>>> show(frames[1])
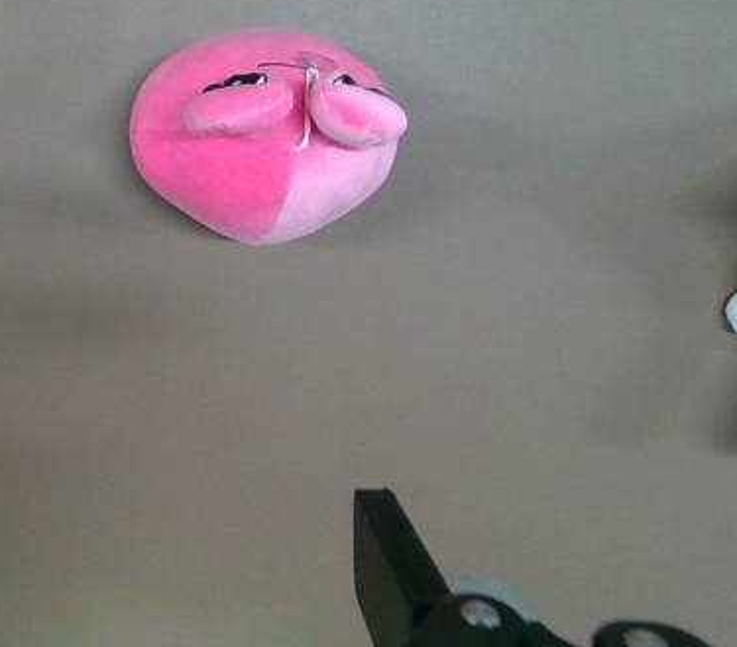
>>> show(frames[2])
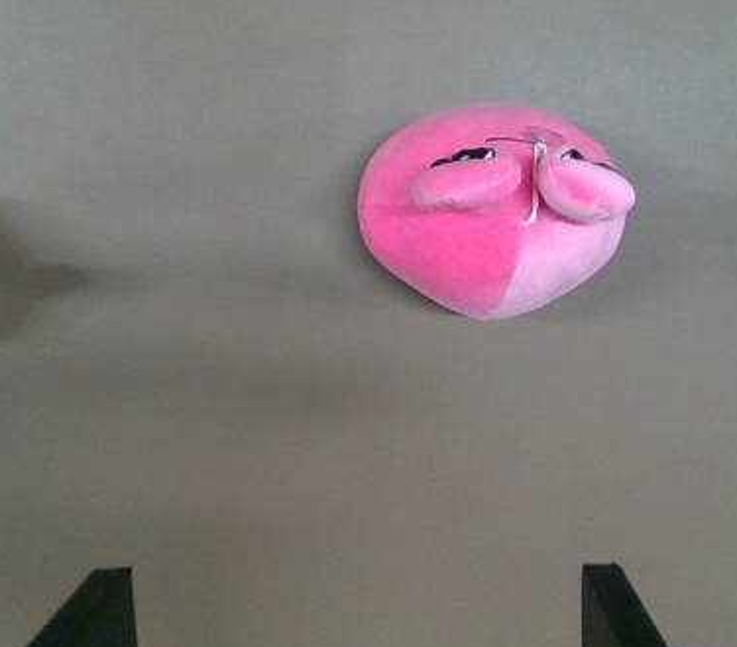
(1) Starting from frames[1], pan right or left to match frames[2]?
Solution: left
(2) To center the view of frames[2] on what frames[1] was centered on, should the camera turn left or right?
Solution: right
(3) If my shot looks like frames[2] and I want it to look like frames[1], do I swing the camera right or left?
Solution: right
